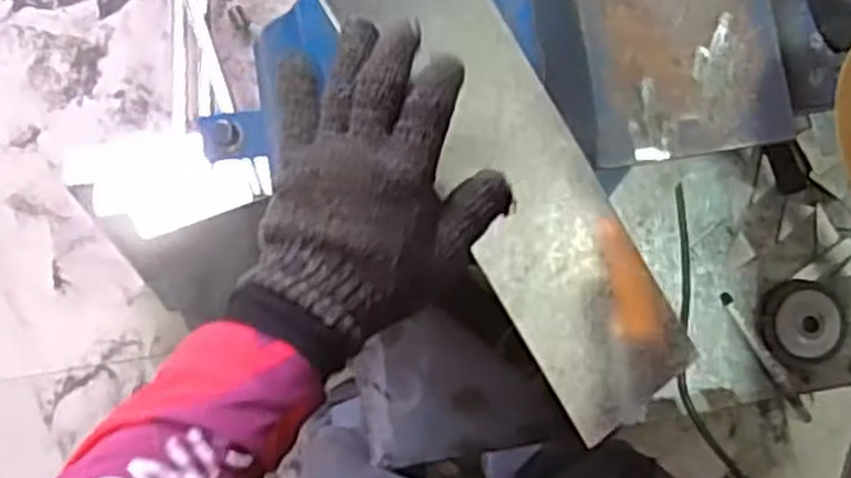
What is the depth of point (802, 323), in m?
0.789
